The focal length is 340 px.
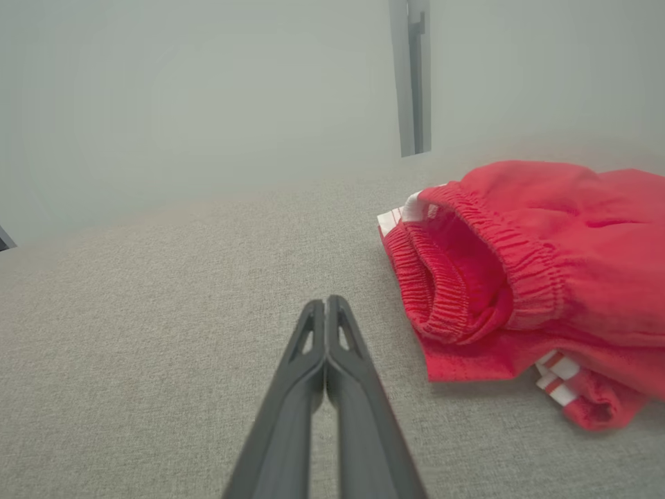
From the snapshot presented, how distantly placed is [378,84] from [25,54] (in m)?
0.63

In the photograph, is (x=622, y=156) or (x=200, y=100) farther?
(x=200, y=100)

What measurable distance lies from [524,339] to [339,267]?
0.13 meters

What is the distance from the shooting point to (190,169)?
2.285 ft

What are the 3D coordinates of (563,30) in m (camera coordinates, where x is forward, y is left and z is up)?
(0.603, -0.414, 0.392)

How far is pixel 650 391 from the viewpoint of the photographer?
0.475ft

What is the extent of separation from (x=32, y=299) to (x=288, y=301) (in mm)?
277

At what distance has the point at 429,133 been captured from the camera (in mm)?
703

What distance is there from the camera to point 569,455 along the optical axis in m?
0.14

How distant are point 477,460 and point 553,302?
0.08 m

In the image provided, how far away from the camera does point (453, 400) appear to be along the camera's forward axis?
0.559 feet

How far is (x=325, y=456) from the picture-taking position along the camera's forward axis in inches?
6.20

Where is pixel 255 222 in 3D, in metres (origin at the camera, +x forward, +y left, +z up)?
(0.348, 0.079, 0.027)

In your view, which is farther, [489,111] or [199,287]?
[489,111]

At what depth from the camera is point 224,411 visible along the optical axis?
0.19 m

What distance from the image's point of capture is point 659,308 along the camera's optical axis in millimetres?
130
